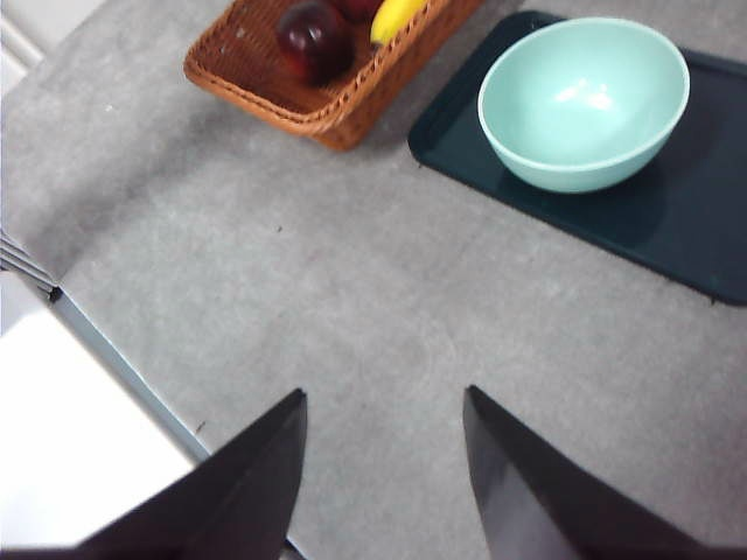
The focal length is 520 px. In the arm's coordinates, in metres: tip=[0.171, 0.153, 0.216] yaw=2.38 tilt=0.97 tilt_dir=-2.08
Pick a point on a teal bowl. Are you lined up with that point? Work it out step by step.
Teal bowl: at (581, 102)
Going straight down, the gripper lands at: (507, 517)
Gap right in the picture ~ 0.087 m
Gap up in the picture ~ 0.267 m
Picture right, in the arm's axes = (cos(yaw), sin(yaw)) = (cos(2.38), sin(2.38)) = (-0.724, 0.690)
Picture up, in the arm's axes = (-sin(yaw), cos(yaw)) = (-0.690, -0.724)
Move = gap right * picture right + gap up * picture up = 0.087 * (-0.724, 0.690) + 0.267 * (-0.690, -0.724) = (-0.247, -0.133) m
New position = tip + move = (0.171, 0.153) + (-0.247, -0.133) = (-0.076, 0.020) m
Length of the move = sqrt((-0.247)**2 + (-0.133)**2) = 0.281 m
Lined up (within 0.02 m)? 0.281 >= 0.02, so no
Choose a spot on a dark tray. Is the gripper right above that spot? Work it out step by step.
Dark tray: at (675, 218)
Going straight down, the gripper lands at: (507, 517)
Gap right in the picture ~ 0.122 m
Gap up in the picture ~ 0.162 m
Picture right, in the arm's axes = (cos(yaw), sin(yaw)) = (cos(2.38), sin(2.38)) = (-0.724, 0.690)
Picture up, in the arm's axes = (-sin(yaw), cos(yaw)) = (-0.690, -0.724)
Move = gap right * picture right + gap up * picture up = 0.122 * (-0.724, 0.690) + 0.162 * (-0.690, -0.724) = (-0.200, -0.033) m
New position = tip + move = (0.171, 0.153) + (-0.200, -0.033) = (-0.029, 0.120) m
Length of the move = sqrt((-0.200)**2 + (-0.033)**2) = 0.203 m
Lined up (within 0.02 m)? 0.203 >= 0.02, so no
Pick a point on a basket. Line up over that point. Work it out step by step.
Basket: at (235, 63)
Going straight down, the gripper lands at: (507, 517)
Gap right in the picture ~ -0.194 m
Gap up in the picture ~ 0.383 m
Picture right, in the arm's axes = (cos(yaw), sin(yaw)) = (cos(2.38), sin(2.38)) = (-0.724, 0.690)
Picture up, in the arm's axes = (-sin(yaw), cos(yaw)) = (-0.690, -0.724)
Move = gap right * picture right + gap up * picture up = -0.194 * (-0.724, 0.690) + 0.383 * (-0.690, -0.724) = (-0.124, -0.411) m
New position = tip + move = (0.171, 0.153) + (-0.124, -0.411) = (0.047, -0.258) m
Length of the move = sqrt((-0.124)**2 + (-0.411)**2) = 0.429 m
Lined up before the move (within 0.02 m)? 0.429 >= 0.02, so no
